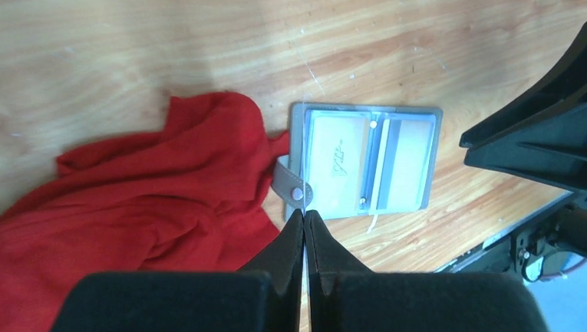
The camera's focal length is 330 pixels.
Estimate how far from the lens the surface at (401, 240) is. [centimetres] 35.2 cm
